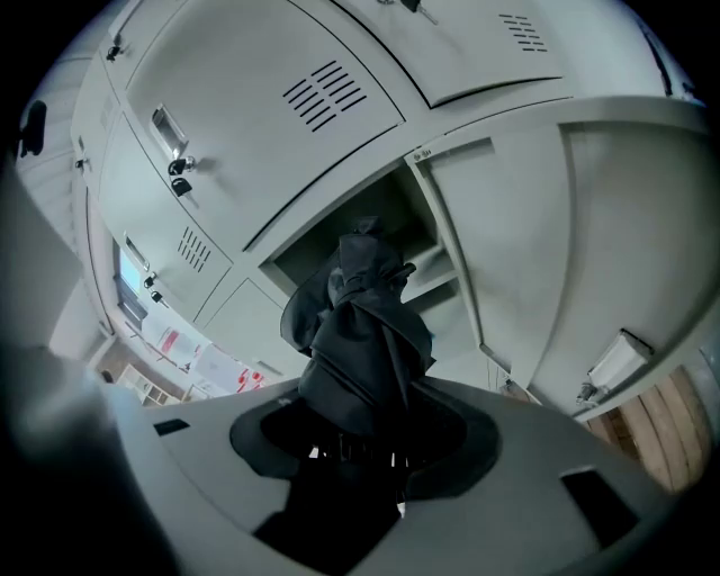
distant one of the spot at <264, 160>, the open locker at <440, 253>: open locker at <440, 253>
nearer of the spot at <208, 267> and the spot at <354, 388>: spot at <354, 388>
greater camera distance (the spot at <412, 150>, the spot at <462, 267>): spot at <462, 267>
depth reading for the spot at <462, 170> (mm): 126
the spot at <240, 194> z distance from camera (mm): 179
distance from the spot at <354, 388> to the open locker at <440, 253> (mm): 362
